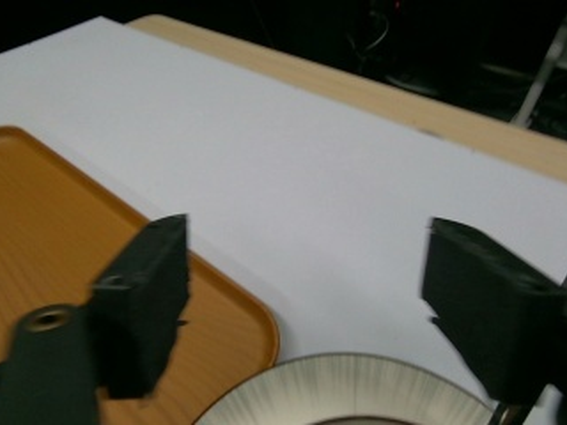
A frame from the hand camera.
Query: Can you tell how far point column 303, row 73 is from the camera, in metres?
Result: Roughly 0.500 metres from the viewpoint.
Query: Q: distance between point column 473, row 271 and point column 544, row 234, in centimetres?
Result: approx 24.8 centimetres
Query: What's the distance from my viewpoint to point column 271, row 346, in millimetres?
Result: Close to 216 millimetres.
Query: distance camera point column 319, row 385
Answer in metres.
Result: Depth: 0.189 metres.
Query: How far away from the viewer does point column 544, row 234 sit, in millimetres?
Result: Close to 281 millimetres.
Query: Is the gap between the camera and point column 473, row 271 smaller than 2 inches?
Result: no
